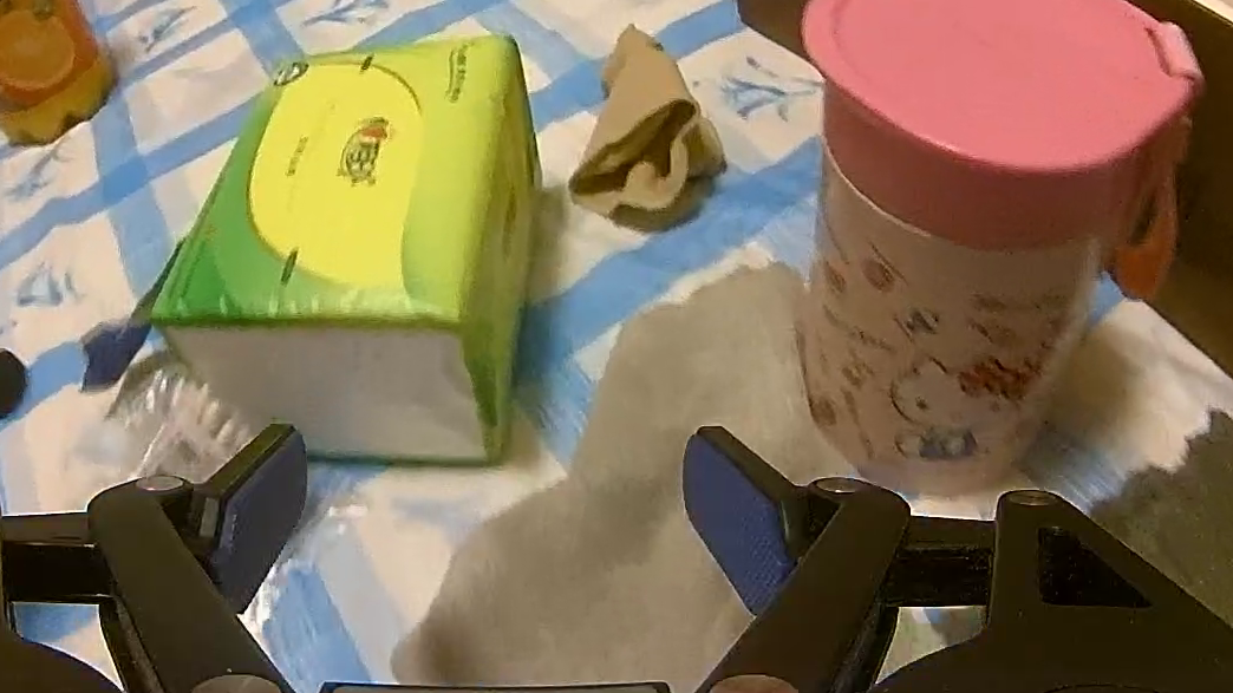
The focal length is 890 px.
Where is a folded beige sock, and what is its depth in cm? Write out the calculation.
Location: (645, 136)
Edge pixels: (597, 116), (724, 157)
Span in pixels = √((724 - 597)² + (157 - 116)²) = 133 px
Actual span ≈ 5.5 cm
Distance from the camera = focal length × actual span / span in pixels = 890 × 5.5 / 133 = 36.8 cm
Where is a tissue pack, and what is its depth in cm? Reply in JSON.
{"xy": [367, 218], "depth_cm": 26.1}
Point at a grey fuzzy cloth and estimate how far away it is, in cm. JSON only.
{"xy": [615, 478], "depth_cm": 24.9}
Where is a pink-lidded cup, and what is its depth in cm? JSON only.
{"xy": [970, 218], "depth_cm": 16.9}
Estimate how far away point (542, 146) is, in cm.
39.7
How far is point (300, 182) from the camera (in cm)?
27.9
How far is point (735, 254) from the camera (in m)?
0.329
